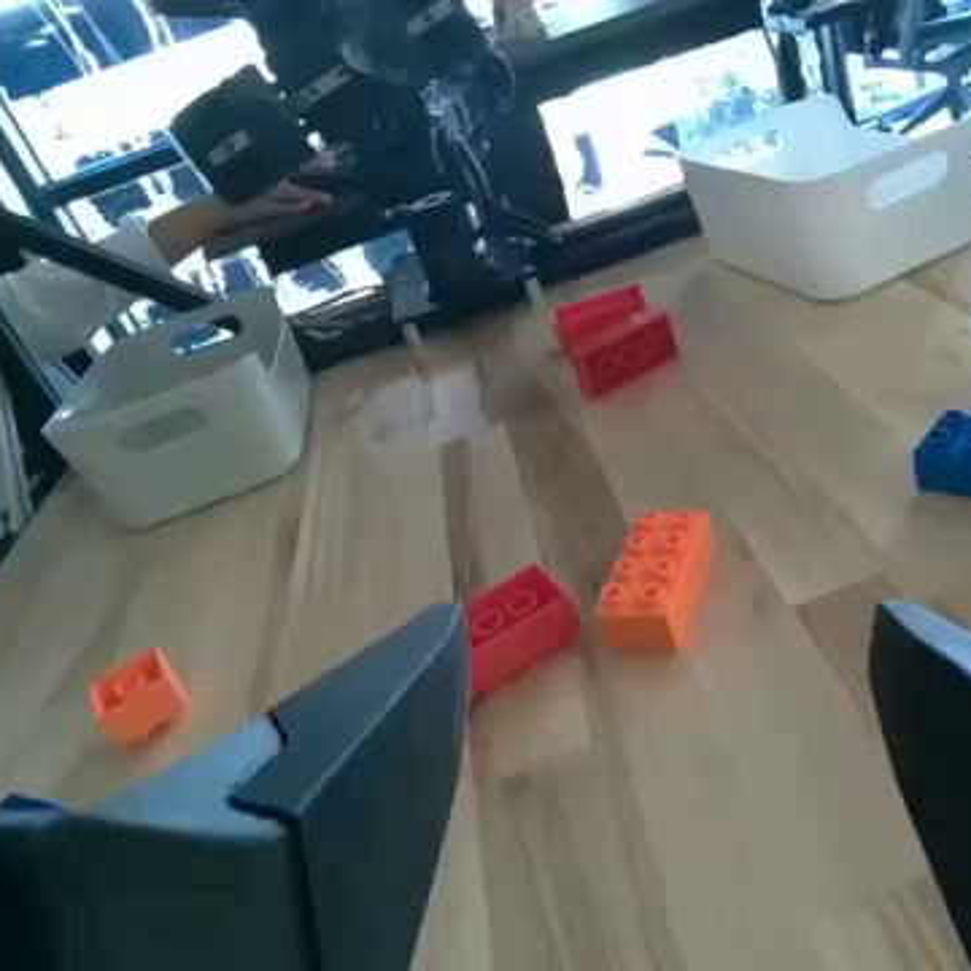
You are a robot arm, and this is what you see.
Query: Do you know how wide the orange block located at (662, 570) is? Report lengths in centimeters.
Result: Approximately 3.7 cm.
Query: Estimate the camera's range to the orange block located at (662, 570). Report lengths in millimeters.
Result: Estimated at 350 mm.
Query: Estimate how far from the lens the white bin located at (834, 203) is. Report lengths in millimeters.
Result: Approximately 510 mm.
